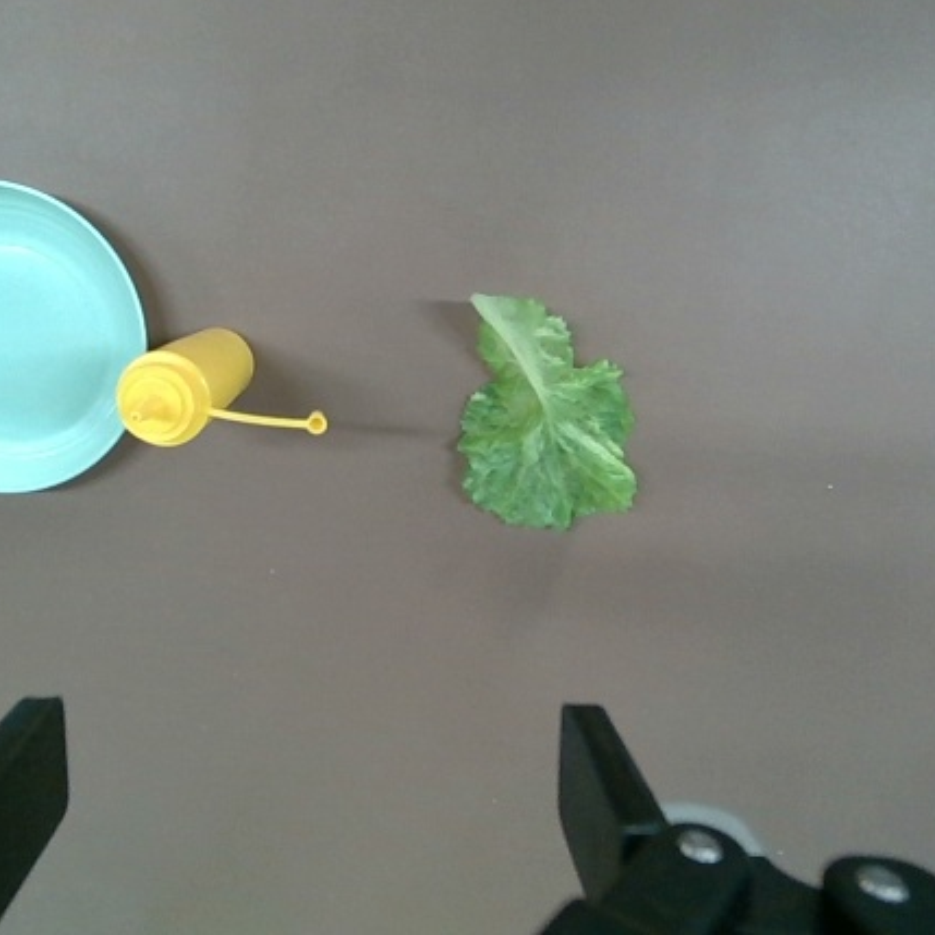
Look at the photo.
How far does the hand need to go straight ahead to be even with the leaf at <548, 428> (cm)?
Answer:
I'd say 37.5 centimetres.
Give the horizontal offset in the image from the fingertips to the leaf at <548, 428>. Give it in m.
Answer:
0.124 metres right, approximately.
